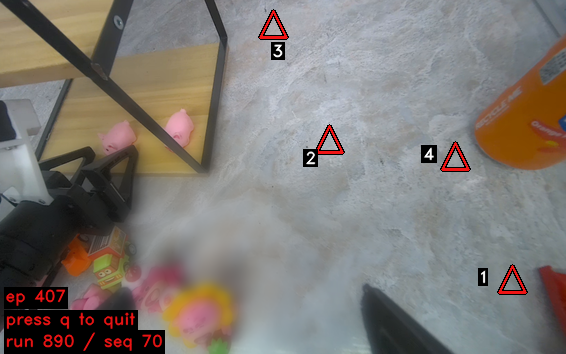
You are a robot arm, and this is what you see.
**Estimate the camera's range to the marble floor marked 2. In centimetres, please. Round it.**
about 28 centimetres

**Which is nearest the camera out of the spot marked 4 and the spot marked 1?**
the spot marked 1

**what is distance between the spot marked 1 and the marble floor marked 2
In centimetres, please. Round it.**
about 18 centimetres

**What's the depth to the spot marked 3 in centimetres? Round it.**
about 35 centimetres

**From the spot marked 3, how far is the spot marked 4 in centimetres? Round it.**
about 28 centimetres

